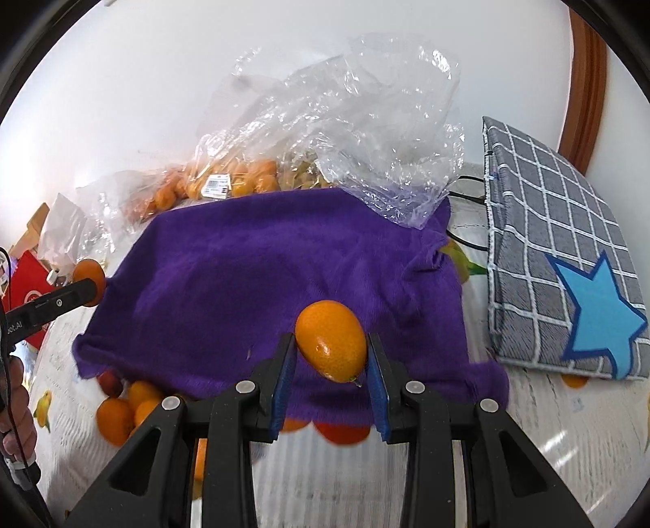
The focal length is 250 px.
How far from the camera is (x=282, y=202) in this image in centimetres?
26.1

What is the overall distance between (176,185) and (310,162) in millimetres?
262

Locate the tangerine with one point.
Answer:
(89, 273)

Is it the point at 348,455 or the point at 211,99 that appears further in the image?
the point at 211,99

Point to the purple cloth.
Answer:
[264,268]

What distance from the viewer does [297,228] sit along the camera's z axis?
0.263 m

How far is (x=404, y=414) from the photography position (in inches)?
2.64

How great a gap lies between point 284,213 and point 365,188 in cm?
9.2

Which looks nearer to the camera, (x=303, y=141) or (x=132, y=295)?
(x=132, y=295)

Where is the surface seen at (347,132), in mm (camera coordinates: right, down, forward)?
(21, -168, 257)

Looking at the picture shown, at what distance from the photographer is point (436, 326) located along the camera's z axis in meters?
0.152

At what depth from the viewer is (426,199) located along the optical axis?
0.202 m

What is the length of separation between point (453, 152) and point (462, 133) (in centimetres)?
2.5

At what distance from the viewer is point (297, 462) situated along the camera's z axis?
0.124 m

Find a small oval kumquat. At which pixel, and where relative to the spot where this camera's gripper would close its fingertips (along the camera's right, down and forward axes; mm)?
[331,341], offset (0, -10, -28)

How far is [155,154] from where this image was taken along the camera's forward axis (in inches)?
14.86

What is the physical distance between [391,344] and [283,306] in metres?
0.090

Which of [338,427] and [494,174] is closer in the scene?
[338,427]

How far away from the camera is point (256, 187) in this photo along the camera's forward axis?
1.043 feet

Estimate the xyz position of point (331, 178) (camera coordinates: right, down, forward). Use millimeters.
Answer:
(2, -116, 279)

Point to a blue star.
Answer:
[567, 268]
